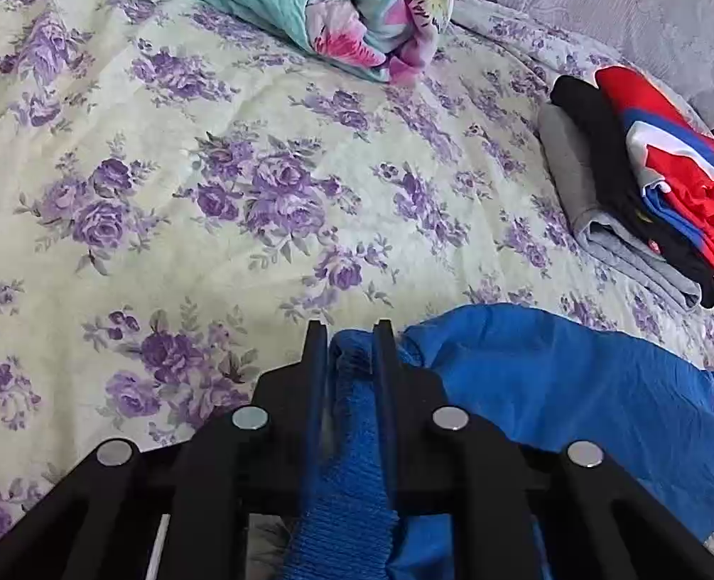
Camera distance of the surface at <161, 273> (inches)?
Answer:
5.7
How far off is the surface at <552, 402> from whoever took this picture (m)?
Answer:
0.172
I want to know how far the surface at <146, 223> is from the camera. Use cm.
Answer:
15.0
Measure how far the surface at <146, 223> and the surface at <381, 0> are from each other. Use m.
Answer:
0.225
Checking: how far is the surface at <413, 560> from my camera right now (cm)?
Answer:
10.8
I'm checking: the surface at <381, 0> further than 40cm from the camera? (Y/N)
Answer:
N.
